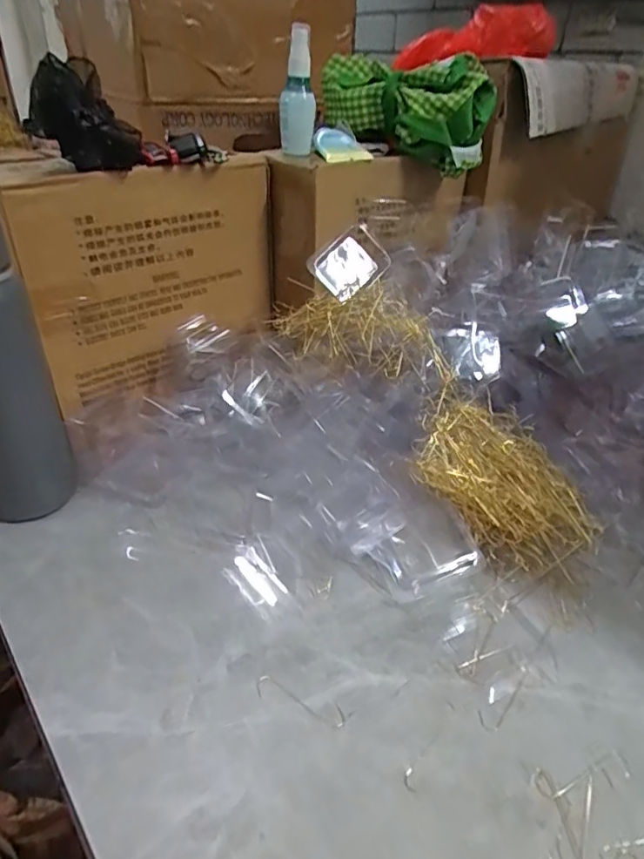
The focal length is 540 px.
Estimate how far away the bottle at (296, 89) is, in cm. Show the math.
Endpoints: (297, 22), (296, 157)
Real size ≈ 14.5 cm
Size in the image = √((297 - 296)² + (157 - 22)²) = 135 px
Distance from the camera = focal length · real size / size in the image = 540 · 14.5 / 135 = 58.0 cm
